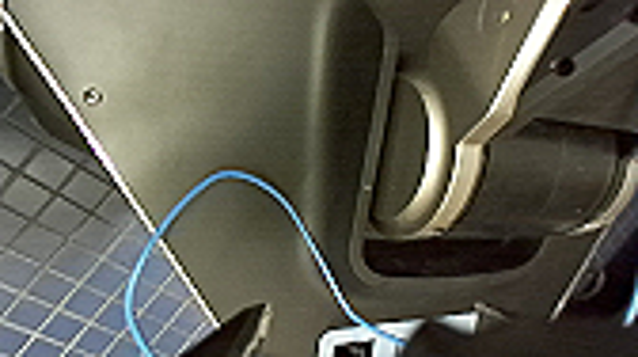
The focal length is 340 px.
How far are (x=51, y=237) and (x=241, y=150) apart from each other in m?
0.453

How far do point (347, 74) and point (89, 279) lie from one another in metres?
0.546

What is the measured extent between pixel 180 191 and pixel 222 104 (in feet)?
0.220

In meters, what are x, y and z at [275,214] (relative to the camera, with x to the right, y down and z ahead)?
(-0.030, 0.020, 0.261)

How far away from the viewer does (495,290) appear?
36.0cm

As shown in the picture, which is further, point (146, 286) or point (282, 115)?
point (146, 286)

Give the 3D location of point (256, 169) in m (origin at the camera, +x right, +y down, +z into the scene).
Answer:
(-0.043, -0.014, 0.252)

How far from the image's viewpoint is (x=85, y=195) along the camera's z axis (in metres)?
0.518

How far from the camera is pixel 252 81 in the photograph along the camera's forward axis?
9.51 inches

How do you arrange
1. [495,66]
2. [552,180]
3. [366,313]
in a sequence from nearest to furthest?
[495,66] → [552,180] → [366,313]

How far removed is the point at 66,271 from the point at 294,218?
1.563 ft

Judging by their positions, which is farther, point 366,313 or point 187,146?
point 366,313

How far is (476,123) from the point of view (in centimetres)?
18.5

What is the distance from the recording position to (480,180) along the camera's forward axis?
0.202 metres

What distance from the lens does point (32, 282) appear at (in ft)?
1.715

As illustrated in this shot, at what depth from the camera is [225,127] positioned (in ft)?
0.787

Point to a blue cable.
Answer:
(233, 176)

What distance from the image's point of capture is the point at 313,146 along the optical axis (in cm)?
26.1
